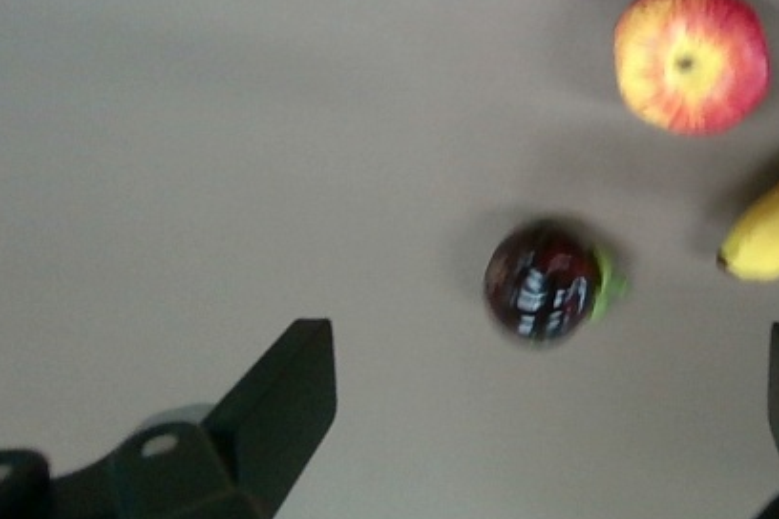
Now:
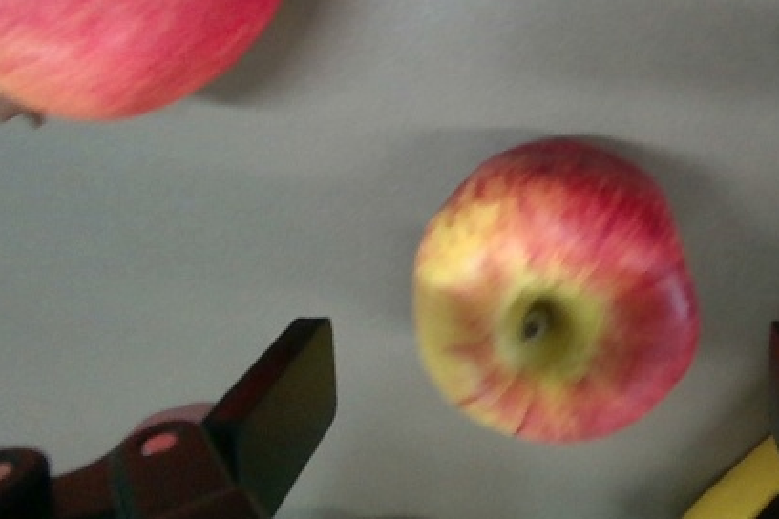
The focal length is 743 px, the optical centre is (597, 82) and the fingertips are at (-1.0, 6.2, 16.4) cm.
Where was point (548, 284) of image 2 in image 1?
[695, 42]
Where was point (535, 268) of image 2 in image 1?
[689, 33]
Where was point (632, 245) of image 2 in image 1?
[740, 27]
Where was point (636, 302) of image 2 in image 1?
[740, 56]
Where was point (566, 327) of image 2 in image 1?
[703, 66]
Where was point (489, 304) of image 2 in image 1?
[663, 51]
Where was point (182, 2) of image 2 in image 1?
out of view
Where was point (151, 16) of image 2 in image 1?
out of view
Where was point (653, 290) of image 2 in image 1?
[749, 52]
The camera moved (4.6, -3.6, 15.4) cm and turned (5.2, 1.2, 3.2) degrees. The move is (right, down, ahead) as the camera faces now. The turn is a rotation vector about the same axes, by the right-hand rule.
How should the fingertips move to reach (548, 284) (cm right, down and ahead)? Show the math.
Match in image 1: (695, 42)
Lens distortion: small
Without the rotation = (695, 42) rotated by (-5.2, -1.2, -3.2) degrees = (679, 105)
Shift in y = 105 - 284 = -179 px
Pixels from centre = 105 - 82 = 23 px
Depth = (focal length * move down - pixels from centre * move ahead) / shift = (743 * (-3.6) - 23 * 15.4) / (-179) = (-2674.8 - 354.2) / (-179) = -3029 / (-179) = 16.9 cm
Right of the camera = (x - centre x) * depth / focal length = (548 - 597) * 16.9 / 743 = -1.1 cm
Down from the camera = (y - centre y) * depth / focal length = (284 - 82) * 16.9 / 743 = 4.6 cm
From the fingertips = (right, down, depth) - fingertips = (-1.1, 4.6, 16.9) - (-1.0, 6.2, 16.4) = (-0.1, -1.6, 0.5) cm
Between the fingers? maybe
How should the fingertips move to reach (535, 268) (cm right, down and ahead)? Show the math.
Match in image 1: (689, 33)
Lens distortion: small
Without the rotation = (689, 33) rotated by (-5.2, -1.2, -3.2) degrees = (672, 96)
Shift in y = 96 - 268 = -172 px
Pixels from centre = 96 - 82 = 14 px
Depth = (focal length * move down - pixels from centre * move ahead) / shift = (743 * (-3.6) - 14 * 15.4) / (-172) = (-2674.8 - 215.6) / (-172) = -2890.4 / (-172) = 16.8 cm
Right of the camera = (x - centre x) * depth / focal length = (535 - 597) * 16.8 / 743 = -1.4 cm
Down from the camera = (y - centre y) * depth / focal length = (268 - 82) * 16.8 / 743 = 4.2 cm
From the fingertips = (right, down, depth) - fingertips = (-1.4, 4.2, 16.8) - (-1.0, 6.2, 16.4) = (-0.4, -2.0, 0.4) cm
Between the fingers? no
